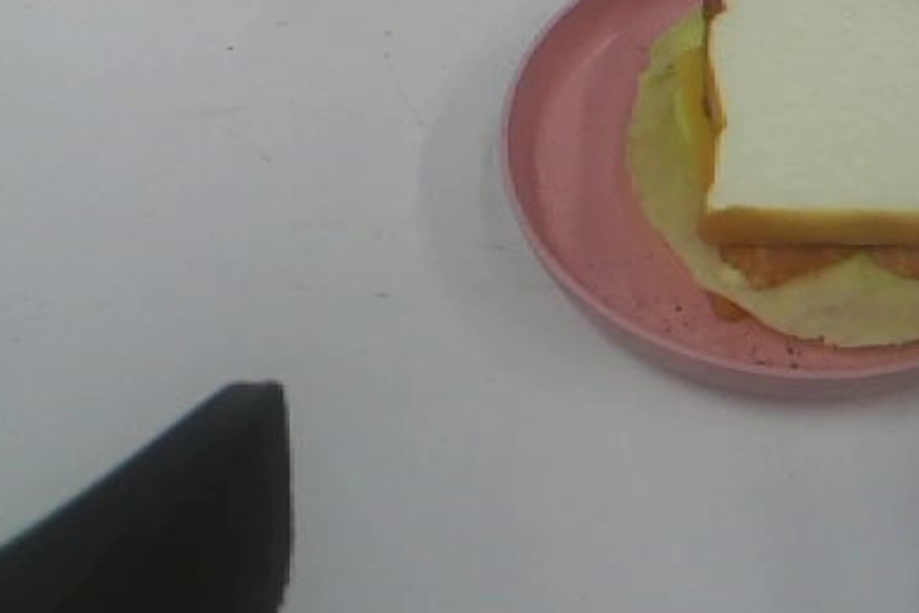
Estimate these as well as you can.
Operator: Q: how far are the fingertips from the sandwich at x=870, y=108 in inches? No need to be exact.
Robot: ~12 inches
Operator: Looking down from my wrist, is the round pink plate at x=563, y=179 off to my left? True or false?
Robot: true
Operator: Quick check: fingertips to the round pink plate at x=563, y=179, along the approach axis, how far in inches? No need to be exact.
Robot: ~12 inches
